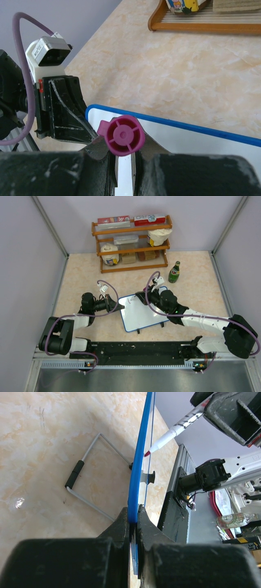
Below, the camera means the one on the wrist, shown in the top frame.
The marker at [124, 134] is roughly 1.9 cm across.
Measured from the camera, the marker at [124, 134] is 7.5 cm away.
